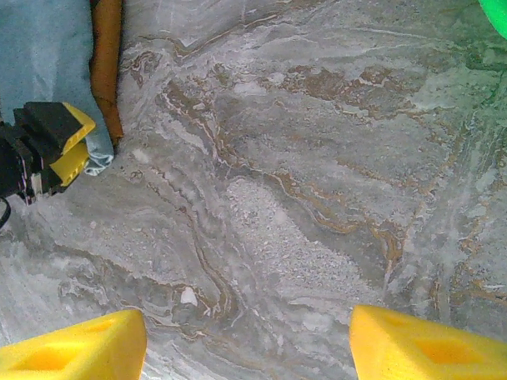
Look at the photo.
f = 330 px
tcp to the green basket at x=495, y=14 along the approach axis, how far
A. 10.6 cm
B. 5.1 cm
A.
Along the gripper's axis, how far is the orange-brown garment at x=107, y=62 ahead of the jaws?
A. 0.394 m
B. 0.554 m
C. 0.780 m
A.
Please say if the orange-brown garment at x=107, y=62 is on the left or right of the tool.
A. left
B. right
A.
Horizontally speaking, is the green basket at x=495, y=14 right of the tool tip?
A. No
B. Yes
B.
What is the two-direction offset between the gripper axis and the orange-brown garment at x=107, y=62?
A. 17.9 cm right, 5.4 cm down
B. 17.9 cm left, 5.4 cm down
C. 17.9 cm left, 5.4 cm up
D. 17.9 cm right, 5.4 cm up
C.
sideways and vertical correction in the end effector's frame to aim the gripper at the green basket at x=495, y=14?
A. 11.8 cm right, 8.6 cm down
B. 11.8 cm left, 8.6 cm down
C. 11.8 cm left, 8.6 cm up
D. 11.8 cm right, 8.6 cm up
D.
